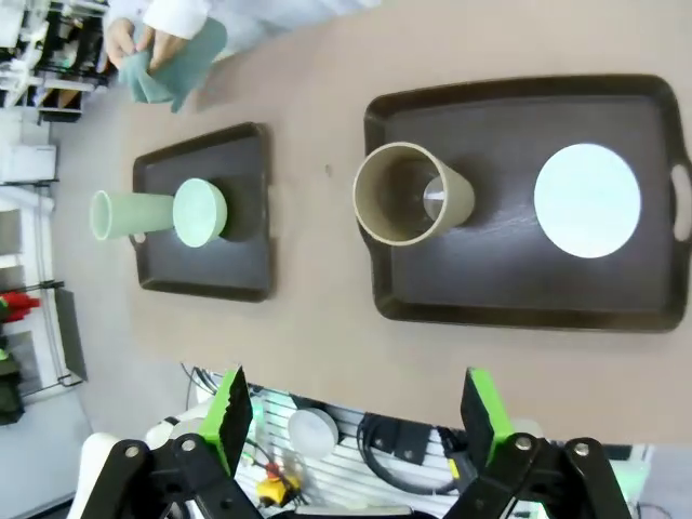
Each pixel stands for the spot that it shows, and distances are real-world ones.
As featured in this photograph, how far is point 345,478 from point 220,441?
810 mm

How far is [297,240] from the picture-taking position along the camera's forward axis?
587mm

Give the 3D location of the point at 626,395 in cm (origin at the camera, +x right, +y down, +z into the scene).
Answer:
(34.6, 16.0, 38.2)

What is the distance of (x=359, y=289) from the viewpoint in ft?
1.79

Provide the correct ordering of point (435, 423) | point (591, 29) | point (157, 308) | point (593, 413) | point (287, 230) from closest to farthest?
point (591, 29) → point (593, 413) → point (435, 423) → point (287, 230) → point (157, 308)

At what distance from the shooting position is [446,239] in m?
0.47

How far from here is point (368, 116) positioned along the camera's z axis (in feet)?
1.56

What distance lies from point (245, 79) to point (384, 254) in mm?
384

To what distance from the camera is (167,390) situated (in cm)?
231.4

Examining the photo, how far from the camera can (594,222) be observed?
0.34 meters

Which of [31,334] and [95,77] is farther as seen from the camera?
[31,334]

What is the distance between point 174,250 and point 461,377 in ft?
1.90

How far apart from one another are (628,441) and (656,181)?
1.075 ft

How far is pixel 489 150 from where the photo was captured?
17.02 inches

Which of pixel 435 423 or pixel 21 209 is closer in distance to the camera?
pixel 435 423

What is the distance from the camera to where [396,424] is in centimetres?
69.1

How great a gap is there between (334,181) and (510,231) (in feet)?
0.82

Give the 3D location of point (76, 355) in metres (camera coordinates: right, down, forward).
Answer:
(-2.600, 0.848, 3.061)

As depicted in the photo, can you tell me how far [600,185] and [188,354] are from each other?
0.78 m

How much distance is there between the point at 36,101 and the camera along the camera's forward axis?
212.3 centimetres

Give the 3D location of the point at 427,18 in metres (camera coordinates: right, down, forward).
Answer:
(0.106, -0.329, 0.443)

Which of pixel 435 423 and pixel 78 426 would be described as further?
pixel 78 426

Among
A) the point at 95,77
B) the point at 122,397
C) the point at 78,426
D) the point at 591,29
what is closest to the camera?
the point at 591,29
